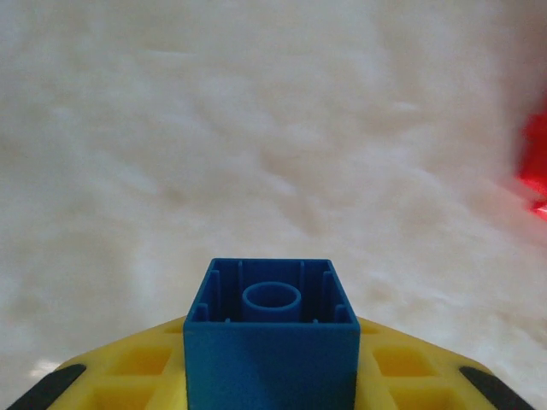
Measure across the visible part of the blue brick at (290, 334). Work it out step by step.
Physical size ≈ 3.2 cm
Opposite edges: (184, 334), (359, 334)
Apparent size = 359 − 184 = 175 px
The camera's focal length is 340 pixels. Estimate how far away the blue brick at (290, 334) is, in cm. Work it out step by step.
Distance from the camera = focal length × physical size / apparent size = 340 × 3.2 / 175 = 6.2 cm
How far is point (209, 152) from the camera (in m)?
0.162
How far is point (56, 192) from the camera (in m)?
0.145
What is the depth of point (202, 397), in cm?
6.2
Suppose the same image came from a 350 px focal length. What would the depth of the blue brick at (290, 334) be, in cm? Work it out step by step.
Distance from the camera = focal length × physical size / apparent size = 350 × 3.2 / 175 = 6.4 cm
